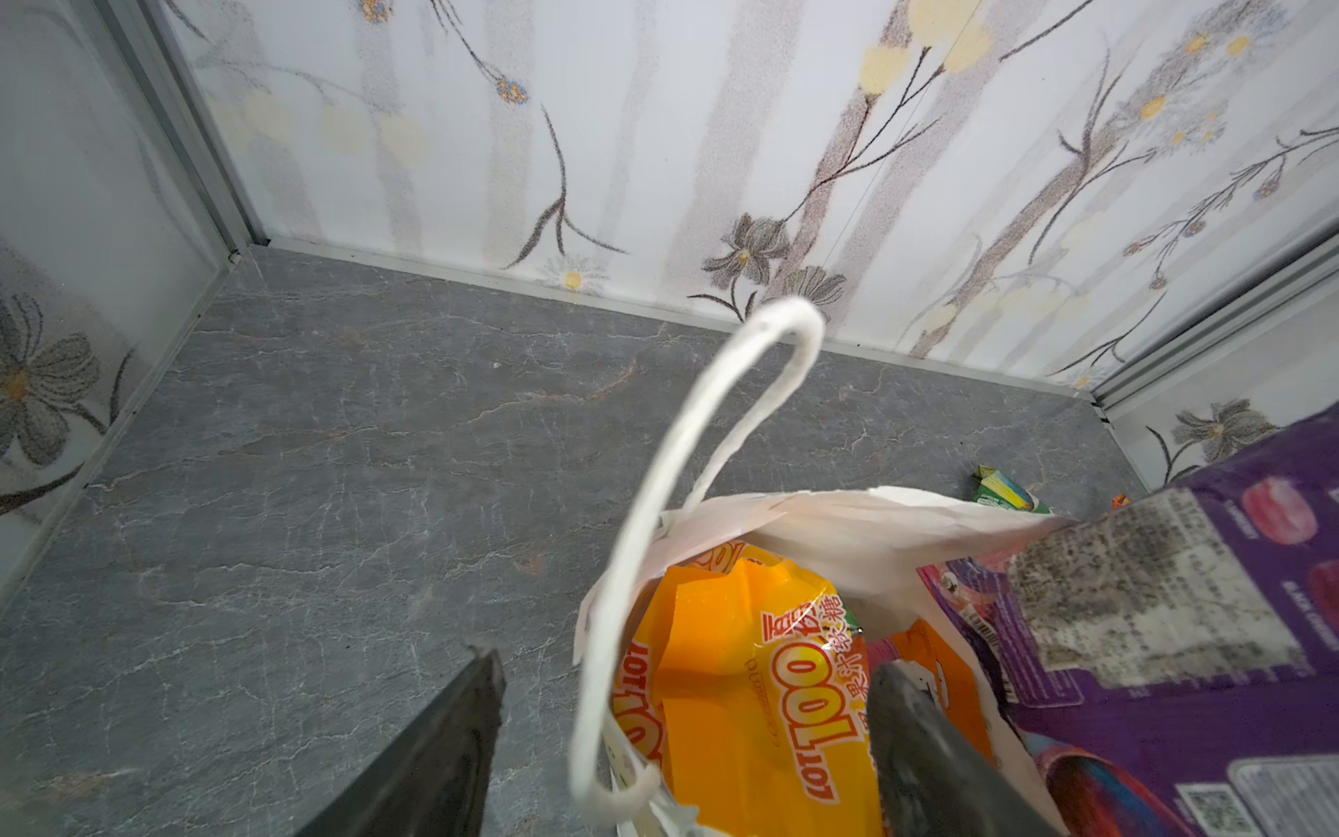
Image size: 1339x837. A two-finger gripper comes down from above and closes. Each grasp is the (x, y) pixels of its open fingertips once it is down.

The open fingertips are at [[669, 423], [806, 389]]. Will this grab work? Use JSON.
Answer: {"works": false, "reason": "slips"}

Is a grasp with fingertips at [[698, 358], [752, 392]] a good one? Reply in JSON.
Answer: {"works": true}

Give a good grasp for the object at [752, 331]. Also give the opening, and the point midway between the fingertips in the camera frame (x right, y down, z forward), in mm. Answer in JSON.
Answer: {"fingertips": [[700, 357], [750, 395]], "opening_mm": 33, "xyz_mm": [22, -19, 252]}

